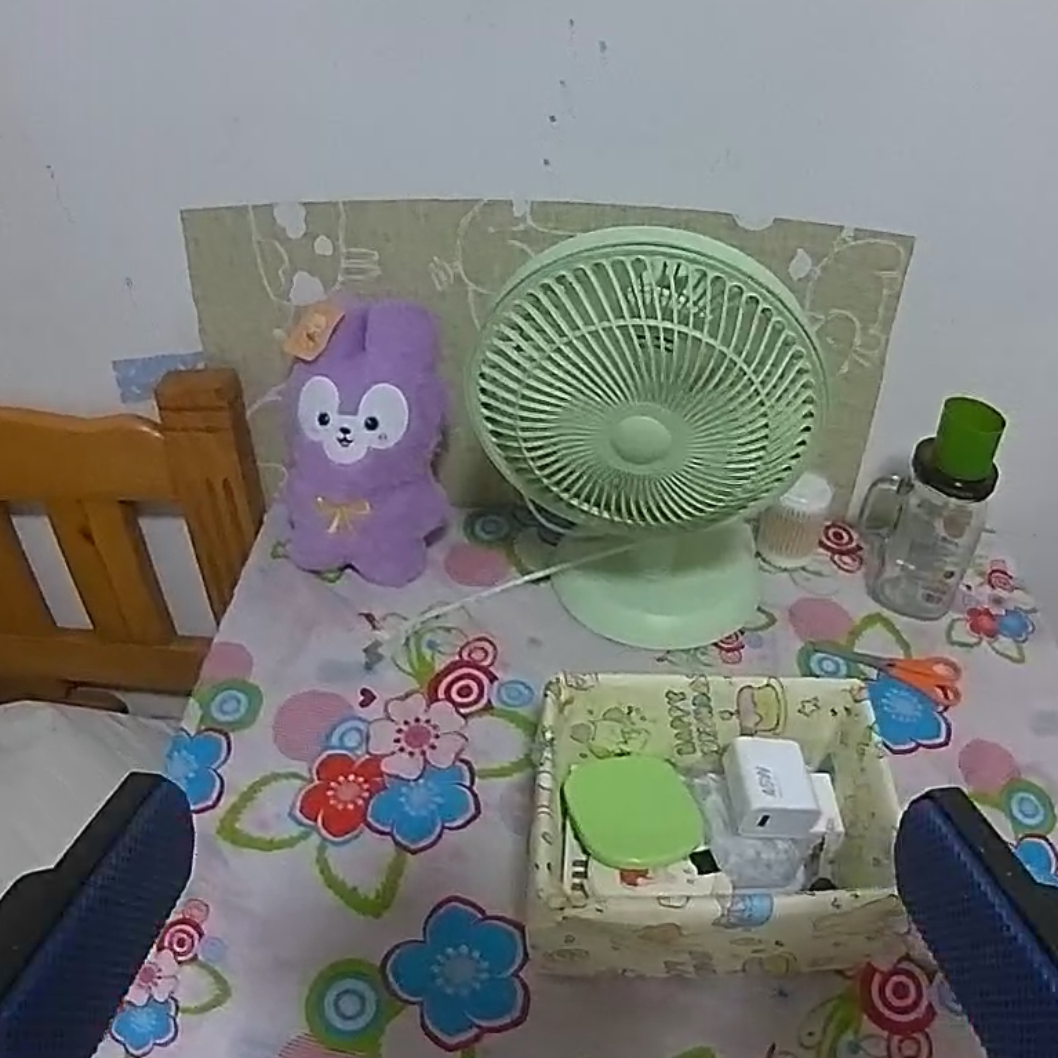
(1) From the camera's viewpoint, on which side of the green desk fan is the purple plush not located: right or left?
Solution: Right.
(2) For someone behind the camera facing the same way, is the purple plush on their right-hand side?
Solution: No.
